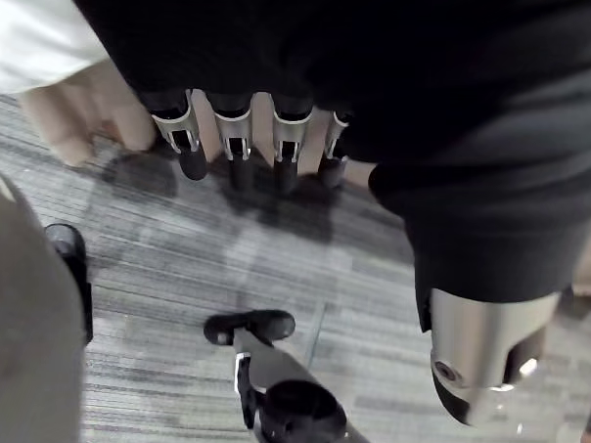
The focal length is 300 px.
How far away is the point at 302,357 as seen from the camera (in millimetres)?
636

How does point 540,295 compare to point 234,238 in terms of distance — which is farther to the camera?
point 234,238

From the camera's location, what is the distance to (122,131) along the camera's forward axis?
1.662 feet

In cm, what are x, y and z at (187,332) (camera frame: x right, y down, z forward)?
(-21.0, 21.6, 56.8)

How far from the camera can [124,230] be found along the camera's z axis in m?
0.533

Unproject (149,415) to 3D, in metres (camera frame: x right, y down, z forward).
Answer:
(-0.276, 0.365, 0.550)

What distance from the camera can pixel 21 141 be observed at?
1.532 feet

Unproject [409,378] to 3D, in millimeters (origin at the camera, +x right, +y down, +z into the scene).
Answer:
(287, 397, 734)

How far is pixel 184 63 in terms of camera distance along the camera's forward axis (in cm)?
6.8

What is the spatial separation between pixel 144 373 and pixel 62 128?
44.7 cm

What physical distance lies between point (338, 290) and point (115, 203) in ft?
1.554

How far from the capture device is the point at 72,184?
50.0 cm

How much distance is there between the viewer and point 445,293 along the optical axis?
0.071 metres

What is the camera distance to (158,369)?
55.3 centimetres

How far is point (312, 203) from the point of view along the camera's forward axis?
0.641 meters

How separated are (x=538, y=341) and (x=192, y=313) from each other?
584 millimetres

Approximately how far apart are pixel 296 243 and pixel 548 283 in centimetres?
57.5

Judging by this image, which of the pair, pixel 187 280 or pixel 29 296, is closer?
pixel 29 296

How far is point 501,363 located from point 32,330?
0.200 meters

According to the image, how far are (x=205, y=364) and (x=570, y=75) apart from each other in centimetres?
65.5

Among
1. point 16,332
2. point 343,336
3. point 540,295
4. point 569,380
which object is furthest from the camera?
point 569,380

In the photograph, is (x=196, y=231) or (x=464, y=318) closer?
(x=464, y=318)

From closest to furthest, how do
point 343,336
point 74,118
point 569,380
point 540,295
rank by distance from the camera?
1. point 540,295
2. point 74,118
3. point 343,336
4. point 569,380
